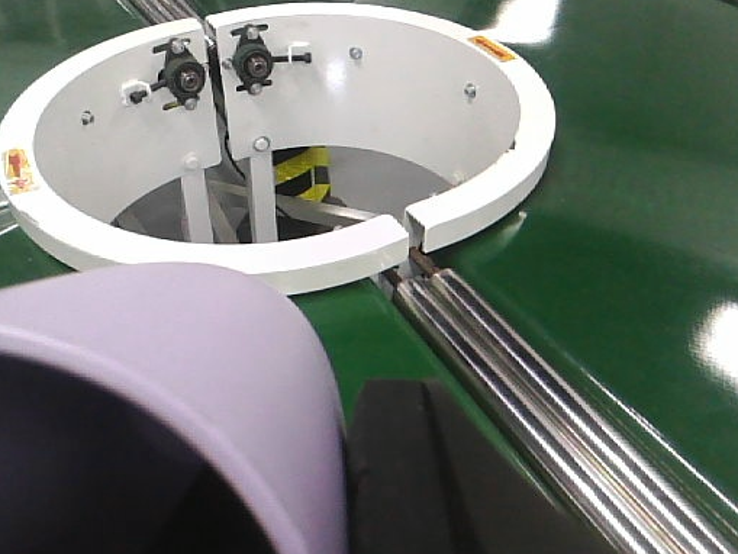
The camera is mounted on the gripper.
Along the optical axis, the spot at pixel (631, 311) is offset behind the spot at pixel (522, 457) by 10.7 cm.
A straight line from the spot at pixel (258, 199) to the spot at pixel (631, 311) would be 70.8 cm long.
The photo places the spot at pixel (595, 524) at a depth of 49.9 cm.
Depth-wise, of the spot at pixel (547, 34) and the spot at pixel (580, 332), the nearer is the spot at pixel (580, 332).
